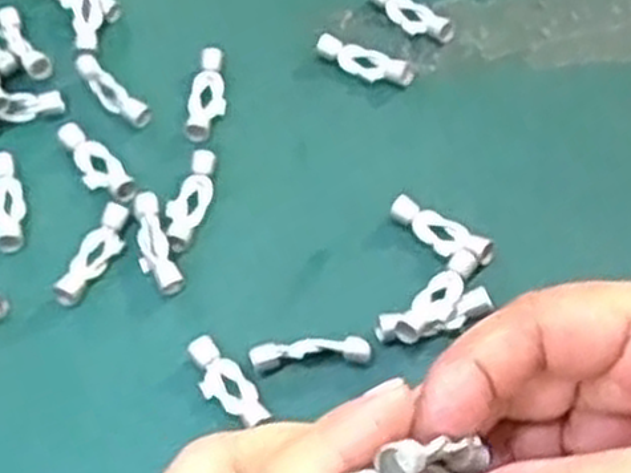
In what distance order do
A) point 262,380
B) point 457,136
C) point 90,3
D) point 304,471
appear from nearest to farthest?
point 304,471, point 262,380, point 457,136, point 90,3

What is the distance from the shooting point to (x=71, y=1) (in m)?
0.415

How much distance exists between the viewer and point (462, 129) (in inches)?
14.42

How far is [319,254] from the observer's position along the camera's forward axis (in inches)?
13.87

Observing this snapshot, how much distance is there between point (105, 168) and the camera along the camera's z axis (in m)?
0.380

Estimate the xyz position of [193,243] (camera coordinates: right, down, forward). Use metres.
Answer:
(-0.041, 0.002, 0.359)

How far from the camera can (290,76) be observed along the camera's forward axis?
39.1 cm

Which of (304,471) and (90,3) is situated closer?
(304,471)

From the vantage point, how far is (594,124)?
0.361 m

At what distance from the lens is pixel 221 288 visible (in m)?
0.349

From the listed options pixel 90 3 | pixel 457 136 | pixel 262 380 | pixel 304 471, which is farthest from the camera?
pixel 90 3

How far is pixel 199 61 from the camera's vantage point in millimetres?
395

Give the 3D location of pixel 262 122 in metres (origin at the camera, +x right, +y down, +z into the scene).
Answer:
(-0.019, -0.041, 0.382)

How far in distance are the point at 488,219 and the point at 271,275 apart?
0.247 feet

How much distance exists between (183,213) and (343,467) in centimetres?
17.3

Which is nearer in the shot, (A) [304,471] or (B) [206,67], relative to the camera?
(A) [304,471]

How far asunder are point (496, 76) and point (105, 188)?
14.6 centimetres

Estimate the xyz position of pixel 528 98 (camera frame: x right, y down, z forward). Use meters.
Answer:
(0.077, -0.050, 0.369)

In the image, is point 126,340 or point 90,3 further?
point 90,3

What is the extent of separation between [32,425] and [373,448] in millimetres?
162

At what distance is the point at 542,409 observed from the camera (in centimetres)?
24.3

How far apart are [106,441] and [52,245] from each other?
0.074 meters
